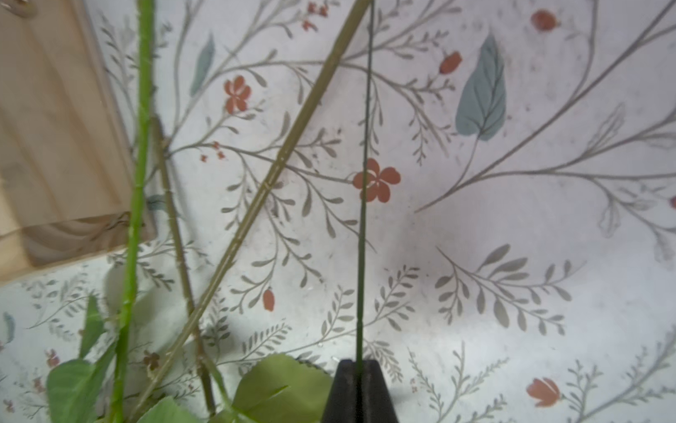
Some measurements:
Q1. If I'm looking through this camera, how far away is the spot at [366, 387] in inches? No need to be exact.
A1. About 3 inches from the camera.

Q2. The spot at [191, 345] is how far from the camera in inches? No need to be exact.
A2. Somewhere near 7 inches.

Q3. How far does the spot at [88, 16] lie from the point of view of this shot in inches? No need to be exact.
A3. 6 inches or so.

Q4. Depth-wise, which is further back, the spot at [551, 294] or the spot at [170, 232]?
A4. The spot at [170, 232] is further away.

